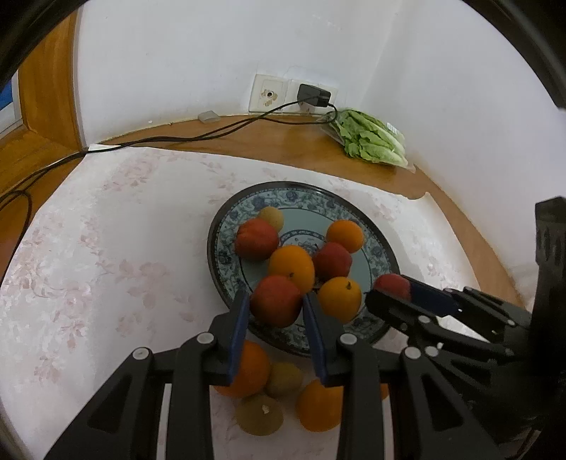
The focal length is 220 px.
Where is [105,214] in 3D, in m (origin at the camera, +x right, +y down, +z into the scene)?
(-0.163, -0.026, 0.163)

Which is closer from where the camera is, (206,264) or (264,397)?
(264,397)

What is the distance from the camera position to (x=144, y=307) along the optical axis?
0.127 meters

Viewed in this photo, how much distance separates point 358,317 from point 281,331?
6.7cm

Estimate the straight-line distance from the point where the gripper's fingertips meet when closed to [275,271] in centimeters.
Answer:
1.9

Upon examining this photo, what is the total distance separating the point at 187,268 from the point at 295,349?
0.320 ft

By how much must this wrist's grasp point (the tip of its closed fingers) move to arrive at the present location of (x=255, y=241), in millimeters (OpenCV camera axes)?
(-12, -35, 21)

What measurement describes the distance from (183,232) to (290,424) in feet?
0.556

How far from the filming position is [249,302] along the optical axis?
0.124 meters

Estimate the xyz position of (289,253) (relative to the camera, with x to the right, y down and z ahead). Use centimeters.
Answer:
(1.0, 0.8, 14.4)

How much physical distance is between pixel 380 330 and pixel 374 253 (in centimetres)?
8.6

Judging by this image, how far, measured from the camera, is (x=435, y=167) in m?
0.471

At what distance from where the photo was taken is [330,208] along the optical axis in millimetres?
230

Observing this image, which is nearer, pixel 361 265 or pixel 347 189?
pixel 361 265

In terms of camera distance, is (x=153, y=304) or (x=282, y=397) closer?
(x=282, y=397)

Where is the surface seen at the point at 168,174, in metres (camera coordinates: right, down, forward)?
(-0.122, -0.078, 0.223)

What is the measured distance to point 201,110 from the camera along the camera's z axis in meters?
0.338

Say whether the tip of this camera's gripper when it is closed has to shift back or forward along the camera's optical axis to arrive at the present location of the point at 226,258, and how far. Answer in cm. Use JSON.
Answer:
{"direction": "forward", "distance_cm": 2.8}

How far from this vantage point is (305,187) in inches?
9.03

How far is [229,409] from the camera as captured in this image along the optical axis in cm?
10.2

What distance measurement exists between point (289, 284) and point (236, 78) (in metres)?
0.397

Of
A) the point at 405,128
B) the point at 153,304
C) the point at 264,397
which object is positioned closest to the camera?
the point at 264,397

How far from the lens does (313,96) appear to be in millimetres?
386

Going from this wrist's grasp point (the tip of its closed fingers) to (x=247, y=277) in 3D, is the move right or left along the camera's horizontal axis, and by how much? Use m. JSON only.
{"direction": "left", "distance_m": 0.019}

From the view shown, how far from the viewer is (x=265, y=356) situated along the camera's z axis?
0.357 ft

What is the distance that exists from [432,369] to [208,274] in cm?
15.2

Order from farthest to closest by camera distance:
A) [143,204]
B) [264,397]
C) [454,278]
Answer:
1. [454,278]
2. [143,204]
3. [264,397]
